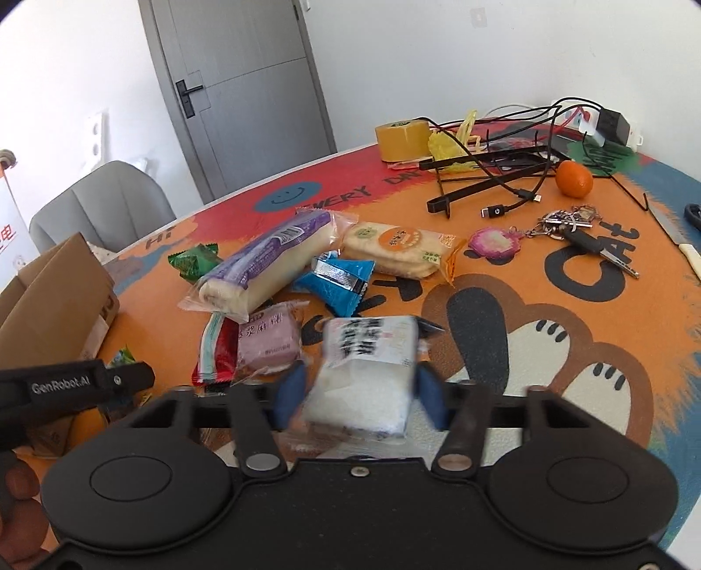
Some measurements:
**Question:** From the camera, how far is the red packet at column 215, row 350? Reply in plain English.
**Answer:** The red packet at column 215, row 350 lies at roughly 19.0cm from the camera.

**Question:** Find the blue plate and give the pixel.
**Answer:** I don't see the blue plate anywhere in the frame.

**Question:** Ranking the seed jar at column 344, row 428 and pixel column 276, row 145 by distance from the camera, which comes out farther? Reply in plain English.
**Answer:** I can't find the seed jar in this picture.

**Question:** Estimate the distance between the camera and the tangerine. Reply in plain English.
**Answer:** The distance between the lens and the tangerine is 26.3cm.

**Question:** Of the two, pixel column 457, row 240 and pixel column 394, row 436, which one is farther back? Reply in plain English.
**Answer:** In terms of distance to the camera, between pixel column 457, row 240 and pixel column 394, row 436 the larger belongs to pixel column 457, row 240.

